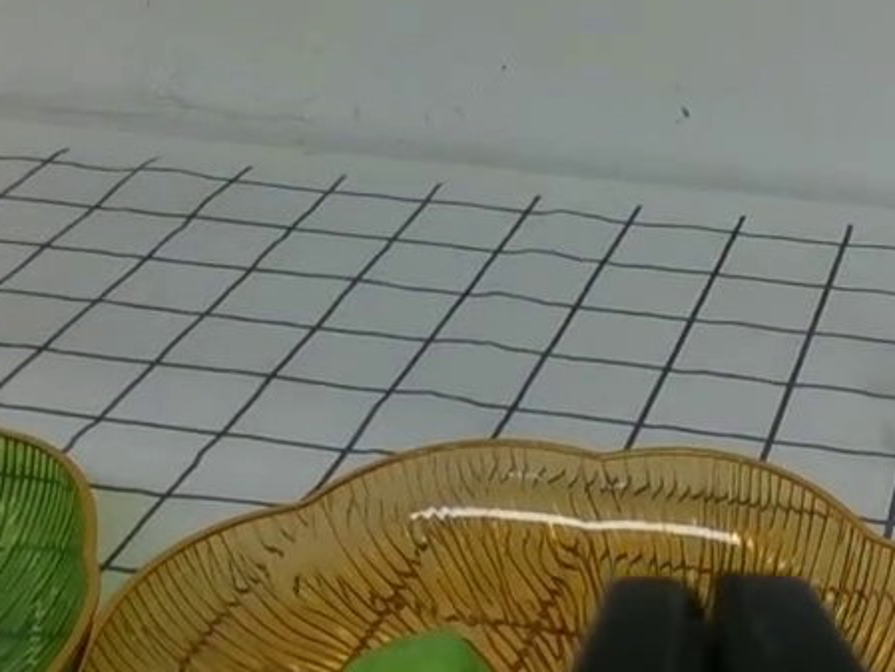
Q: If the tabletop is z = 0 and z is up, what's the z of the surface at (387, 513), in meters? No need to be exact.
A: 0.03
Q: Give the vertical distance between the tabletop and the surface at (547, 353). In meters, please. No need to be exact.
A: 0.00
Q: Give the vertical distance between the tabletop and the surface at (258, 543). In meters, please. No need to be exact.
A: 0.03
